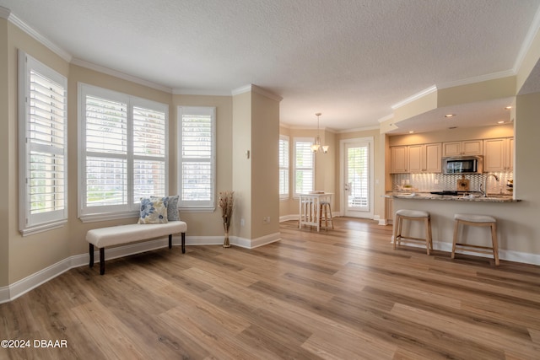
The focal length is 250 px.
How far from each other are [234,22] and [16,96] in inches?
94.4

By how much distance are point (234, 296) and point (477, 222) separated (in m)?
3.61

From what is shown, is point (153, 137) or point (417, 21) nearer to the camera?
point (417, 21)

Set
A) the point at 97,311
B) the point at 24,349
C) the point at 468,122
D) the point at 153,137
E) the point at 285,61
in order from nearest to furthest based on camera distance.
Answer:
1. the point at 24,349
2. the point at 97,311
3. the point at 285,61
4. the point at 153,137
5. the point at 468,122

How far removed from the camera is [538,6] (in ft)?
7.74

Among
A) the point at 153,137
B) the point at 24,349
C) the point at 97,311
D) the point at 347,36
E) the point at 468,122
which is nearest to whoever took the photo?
the point at 24,349

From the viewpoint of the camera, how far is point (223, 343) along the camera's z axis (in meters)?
1.89

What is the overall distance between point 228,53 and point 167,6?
0.99m

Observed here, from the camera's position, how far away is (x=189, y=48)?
10.3 feet

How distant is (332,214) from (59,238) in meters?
6.74

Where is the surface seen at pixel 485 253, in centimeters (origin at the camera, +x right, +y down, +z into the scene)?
(318, 108, 377)

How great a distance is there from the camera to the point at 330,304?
96.5 inches

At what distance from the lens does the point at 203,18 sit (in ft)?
8.38

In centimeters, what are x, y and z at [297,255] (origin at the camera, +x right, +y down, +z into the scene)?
(43, 119, 401)

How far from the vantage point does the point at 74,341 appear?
1.91m

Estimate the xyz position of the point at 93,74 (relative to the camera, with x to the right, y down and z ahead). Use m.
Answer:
(-2.53, -1.51, 3.65)

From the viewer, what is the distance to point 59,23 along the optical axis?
2.67m

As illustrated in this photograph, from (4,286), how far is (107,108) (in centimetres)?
248

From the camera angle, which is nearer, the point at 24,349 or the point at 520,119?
the point at 24,349

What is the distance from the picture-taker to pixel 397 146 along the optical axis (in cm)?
698

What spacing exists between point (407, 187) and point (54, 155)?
24.1 feet

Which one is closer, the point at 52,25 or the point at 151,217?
the point at 52,25

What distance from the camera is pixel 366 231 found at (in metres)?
5.89
